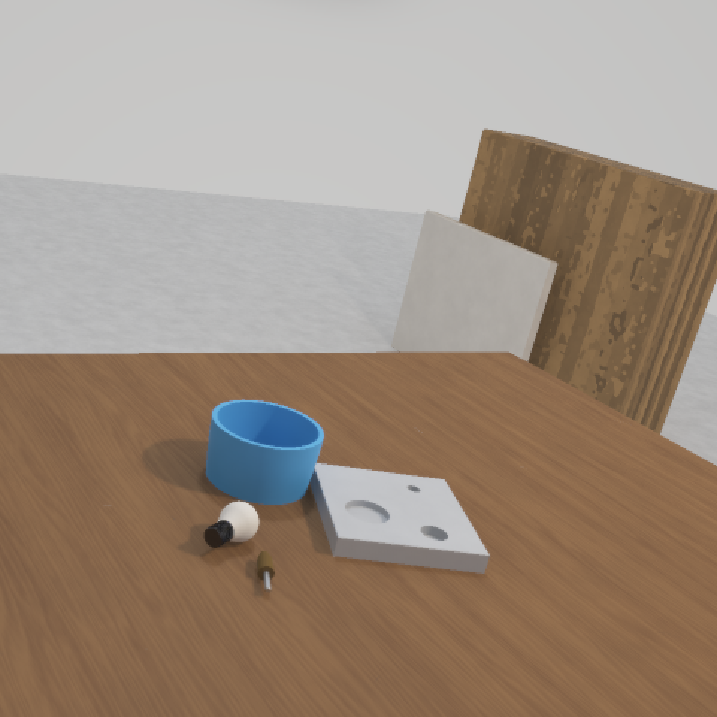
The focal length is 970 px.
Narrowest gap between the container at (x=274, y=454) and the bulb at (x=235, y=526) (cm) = 4.0
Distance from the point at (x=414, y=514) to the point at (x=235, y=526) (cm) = 14.3
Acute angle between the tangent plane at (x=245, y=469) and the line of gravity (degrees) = 5
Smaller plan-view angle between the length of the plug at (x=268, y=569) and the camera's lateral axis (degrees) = 81
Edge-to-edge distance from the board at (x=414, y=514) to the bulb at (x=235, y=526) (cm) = 5.2
